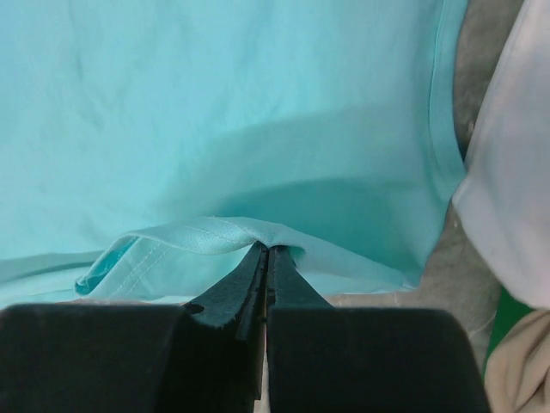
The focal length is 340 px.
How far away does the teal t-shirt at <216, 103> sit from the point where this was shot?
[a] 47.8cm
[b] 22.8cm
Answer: [b]
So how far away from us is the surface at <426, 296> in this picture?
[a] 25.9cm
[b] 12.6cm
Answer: [a]
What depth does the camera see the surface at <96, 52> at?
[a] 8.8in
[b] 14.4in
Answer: [a]
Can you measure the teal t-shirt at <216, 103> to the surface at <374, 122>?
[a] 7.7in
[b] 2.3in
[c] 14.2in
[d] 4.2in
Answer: [d]
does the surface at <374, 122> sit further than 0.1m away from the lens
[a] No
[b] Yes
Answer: [b]
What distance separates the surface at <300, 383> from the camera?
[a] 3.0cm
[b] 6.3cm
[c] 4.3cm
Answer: [a]
